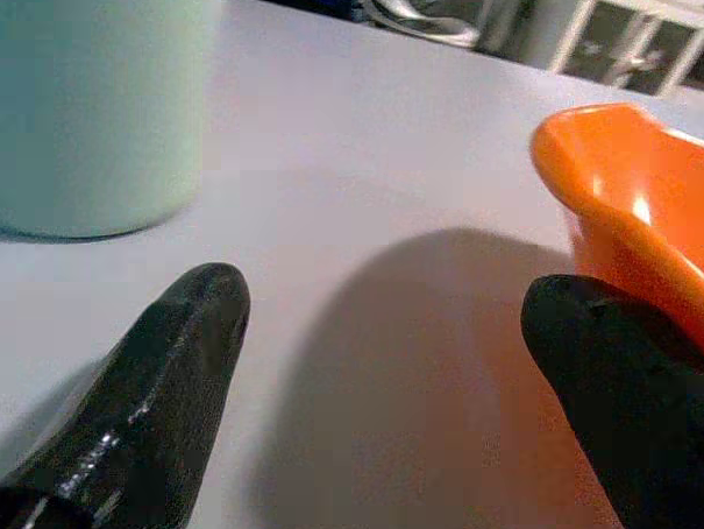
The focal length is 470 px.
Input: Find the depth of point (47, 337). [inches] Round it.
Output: 4 inches, roughly.
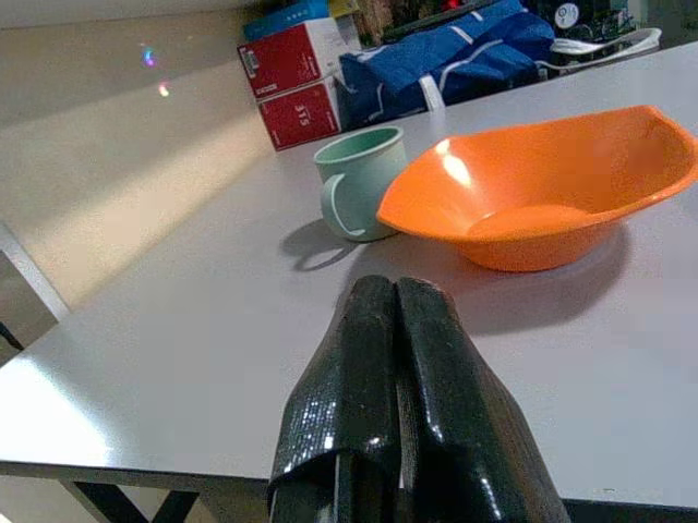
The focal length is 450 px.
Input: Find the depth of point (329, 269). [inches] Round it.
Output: 15 inches, roughly.
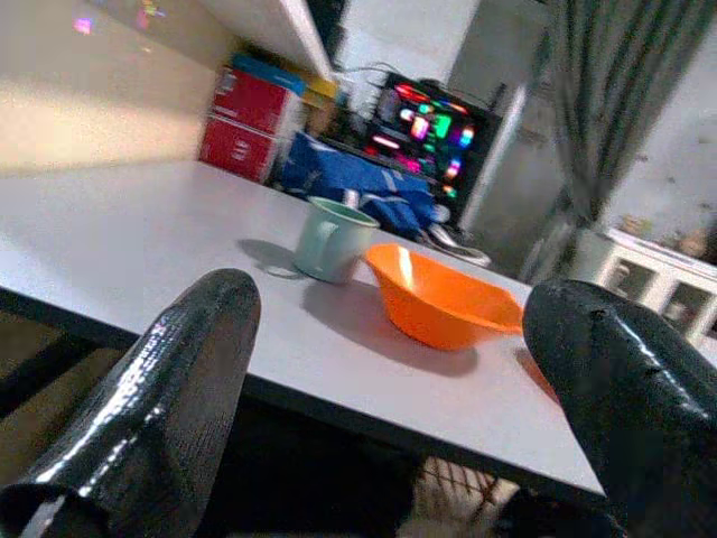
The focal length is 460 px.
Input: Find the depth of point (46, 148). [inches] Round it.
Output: 21 inches, roughly.
